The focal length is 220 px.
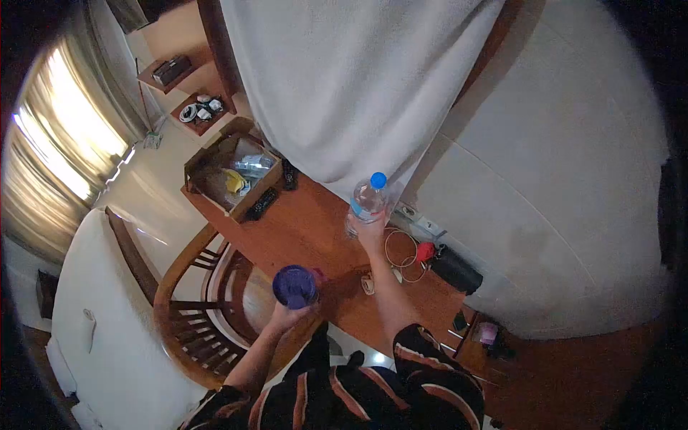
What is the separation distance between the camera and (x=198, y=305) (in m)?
0.76

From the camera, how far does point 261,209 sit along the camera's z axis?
75.2 cm

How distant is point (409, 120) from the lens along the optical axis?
0.34 m

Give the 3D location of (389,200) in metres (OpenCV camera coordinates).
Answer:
(0.134, -0.037, 0.576)

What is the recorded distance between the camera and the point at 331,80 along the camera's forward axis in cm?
35.6

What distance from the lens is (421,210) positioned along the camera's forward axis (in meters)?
0.63

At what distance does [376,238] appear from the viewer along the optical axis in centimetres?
55.7

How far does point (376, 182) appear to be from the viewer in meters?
0.44

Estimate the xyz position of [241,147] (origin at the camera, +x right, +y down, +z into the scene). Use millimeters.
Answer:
(-370, -255, 746)

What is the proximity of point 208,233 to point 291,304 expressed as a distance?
23.14 inches

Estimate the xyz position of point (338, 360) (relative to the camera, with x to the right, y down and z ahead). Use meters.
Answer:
(-0.006, 0.905, 1.146)

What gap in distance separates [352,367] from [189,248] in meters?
1.17

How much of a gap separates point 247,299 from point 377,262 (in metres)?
0.73

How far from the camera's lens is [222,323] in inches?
33.00

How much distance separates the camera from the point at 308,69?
362mm

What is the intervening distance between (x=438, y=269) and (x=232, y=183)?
796 mm
